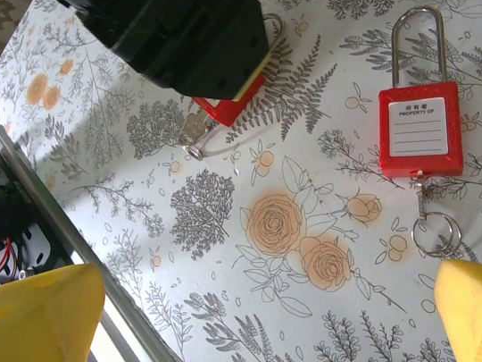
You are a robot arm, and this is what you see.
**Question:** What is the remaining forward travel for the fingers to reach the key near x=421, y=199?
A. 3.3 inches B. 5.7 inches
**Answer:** A

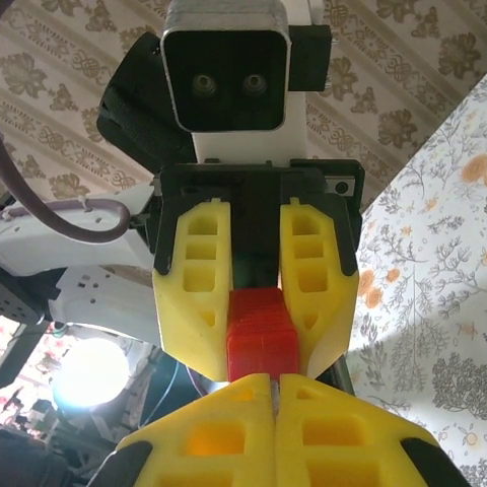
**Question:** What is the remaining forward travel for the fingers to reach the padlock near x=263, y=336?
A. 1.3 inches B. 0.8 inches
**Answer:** B

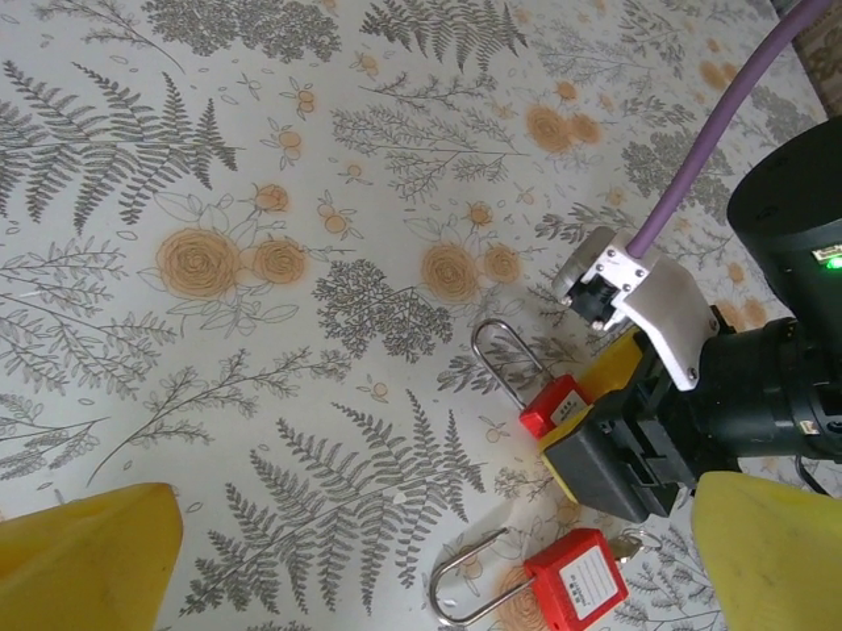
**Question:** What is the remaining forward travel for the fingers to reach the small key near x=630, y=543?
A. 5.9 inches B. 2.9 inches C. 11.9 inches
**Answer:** A

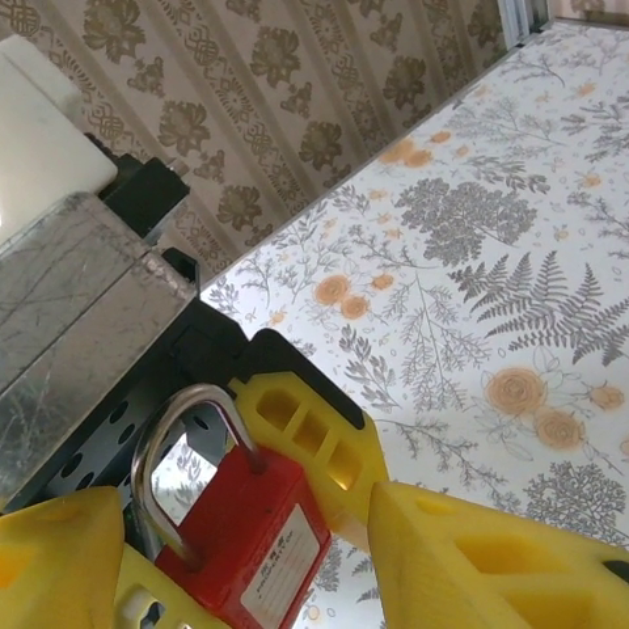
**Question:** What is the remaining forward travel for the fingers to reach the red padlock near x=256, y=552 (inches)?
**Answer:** 0.4 inches.

